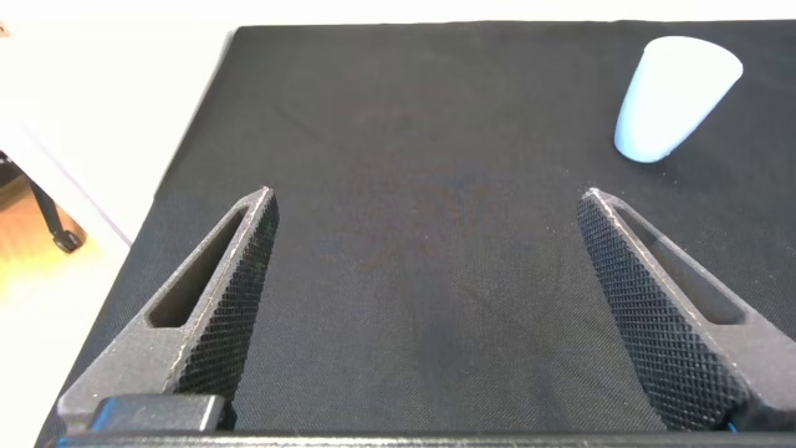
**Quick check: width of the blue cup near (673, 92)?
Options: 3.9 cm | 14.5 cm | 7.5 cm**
7.5 cm

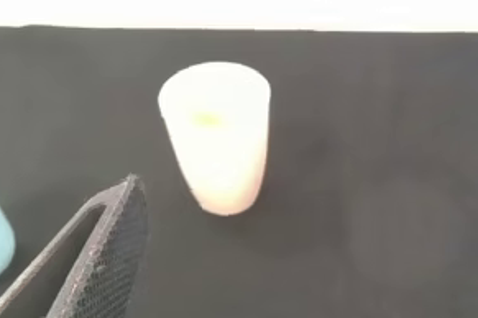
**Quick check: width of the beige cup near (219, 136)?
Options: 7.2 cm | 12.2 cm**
7.2 cm

